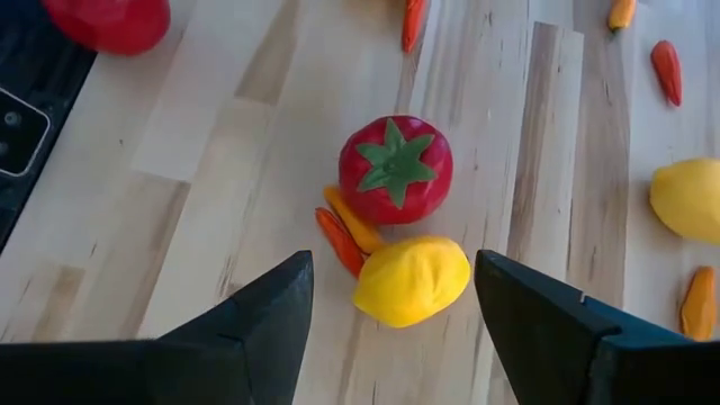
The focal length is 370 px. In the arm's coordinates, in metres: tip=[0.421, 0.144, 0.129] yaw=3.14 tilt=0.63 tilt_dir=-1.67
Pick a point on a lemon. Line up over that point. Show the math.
Lemon: pixel (411, 279)
Where the gripper would land: (374, 283)
Offset right in the image ≈ 0.019 m
Offset up in the image ≈ 0.002 m
Image right, in the arm's axes = (cos(yaw), sin(yaw)) = (cos(3.14), sin(3.14)) = (-1.000, 0.002)
Image up, in the arm's axes = (-sin(yaw), cos(yaw)) = (-0.002, -1.000)
Move = offset right × image right + offset up × image up = 0.019 × (-1.000, 0.002) + 0.002 × (-0.002, -1.000) = (-0.019, -0.002) m
Goal = tip + move = (0.421, 0.144) + (-0.019, -0.002) = (0.402, 0.142) m
Length of the move = √((-0.019)² + (-0.002)²) = 0.019 m
Lined up already (within 0.02 m)? 0.019 < 0.02, so yes
